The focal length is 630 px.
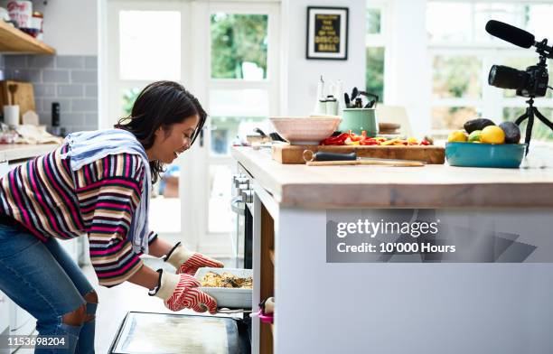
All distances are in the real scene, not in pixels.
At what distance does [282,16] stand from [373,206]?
430cm

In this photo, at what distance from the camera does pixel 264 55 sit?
5.36 meters

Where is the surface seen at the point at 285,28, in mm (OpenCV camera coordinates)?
(77, -1200, 5105)

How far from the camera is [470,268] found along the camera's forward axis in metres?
1.15

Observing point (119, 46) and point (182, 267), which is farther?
point (119, 46)

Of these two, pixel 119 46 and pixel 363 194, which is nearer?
pixel 363 194

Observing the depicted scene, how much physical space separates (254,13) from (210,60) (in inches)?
20.8

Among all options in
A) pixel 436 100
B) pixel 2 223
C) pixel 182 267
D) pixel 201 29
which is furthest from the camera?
pixel 436 100

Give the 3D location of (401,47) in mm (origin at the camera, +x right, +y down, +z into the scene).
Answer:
(1170, -1213, 5914)

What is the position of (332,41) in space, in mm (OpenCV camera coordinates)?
(449, -1074, 5027)

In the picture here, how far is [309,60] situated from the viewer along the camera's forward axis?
16.5ft

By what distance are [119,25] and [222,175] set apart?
1.50m

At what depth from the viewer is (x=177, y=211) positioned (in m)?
5.36

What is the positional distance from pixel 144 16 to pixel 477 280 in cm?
457

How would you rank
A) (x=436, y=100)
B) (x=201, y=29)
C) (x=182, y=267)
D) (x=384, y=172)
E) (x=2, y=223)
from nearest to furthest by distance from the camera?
1. (x=384, y=172)
2. (x=2, y=223)
3. (x=182, y=267)
4. (x=201, y=29)
5. (x=436, y=100)

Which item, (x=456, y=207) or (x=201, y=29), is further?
(x=201, y=29)

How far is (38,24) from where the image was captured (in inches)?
181

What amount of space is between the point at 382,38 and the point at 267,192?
4.85m

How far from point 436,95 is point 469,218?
17.5 feet

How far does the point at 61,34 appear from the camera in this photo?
191 inches

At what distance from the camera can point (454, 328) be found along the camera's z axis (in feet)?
3.78

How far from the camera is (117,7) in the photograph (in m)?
5.17

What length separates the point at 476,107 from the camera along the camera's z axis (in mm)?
6344
